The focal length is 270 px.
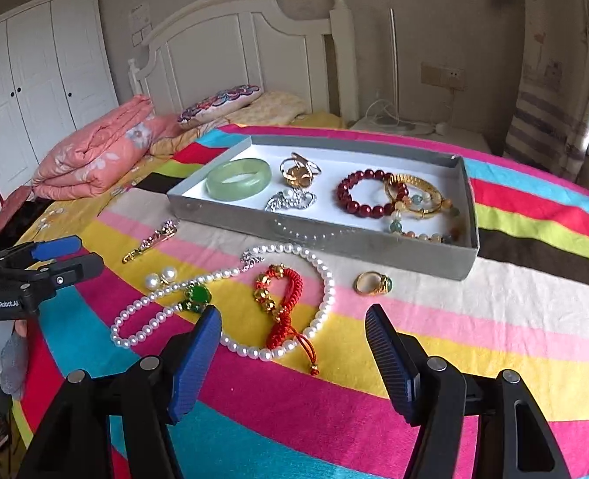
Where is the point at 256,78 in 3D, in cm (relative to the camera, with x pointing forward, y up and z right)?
(110.7, 76.6, -18.2)

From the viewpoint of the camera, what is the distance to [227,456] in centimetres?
10.3

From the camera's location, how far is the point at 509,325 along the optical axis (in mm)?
134

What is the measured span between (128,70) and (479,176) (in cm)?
218.9

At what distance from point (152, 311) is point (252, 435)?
12.3 centimetres

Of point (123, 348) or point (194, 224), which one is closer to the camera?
point (123, 348)

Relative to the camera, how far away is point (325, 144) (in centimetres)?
33.5

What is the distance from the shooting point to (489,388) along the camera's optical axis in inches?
2.40

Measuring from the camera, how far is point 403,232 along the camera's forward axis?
0.218 meters

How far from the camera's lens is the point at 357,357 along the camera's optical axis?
0.143 meters

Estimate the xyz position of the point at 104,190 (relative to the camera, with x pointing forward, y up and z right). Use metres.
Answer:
(0.853, 0.197, -0.743)

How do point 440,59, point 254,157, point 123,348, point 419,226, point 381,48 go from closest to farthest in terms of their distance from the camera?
point 123,348 → point 419,226 → point 254,157 → point 440,59 → point 381,48

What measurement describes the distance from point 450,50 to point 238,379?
3.746 ft

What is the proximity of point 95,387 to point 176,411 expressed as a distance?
3.2 cm

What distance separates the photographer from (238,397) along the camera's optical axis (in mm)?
131

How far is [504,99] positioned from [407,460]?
1154 millimetres

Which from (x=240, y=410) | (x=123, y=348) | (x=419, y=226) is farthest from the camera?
(x=419, y=226)

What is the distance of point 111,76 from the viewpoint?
1.565 metres

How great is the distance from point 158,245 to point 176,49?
152.5cm

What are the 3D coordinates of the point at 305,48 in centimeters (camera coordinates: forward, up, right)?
(92.0, 79.6, 4.8)

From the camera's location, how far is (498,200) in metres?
0.243

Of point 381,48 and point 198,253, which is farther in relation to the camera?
point 381,48

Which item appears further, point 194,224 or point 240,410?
point 194,224
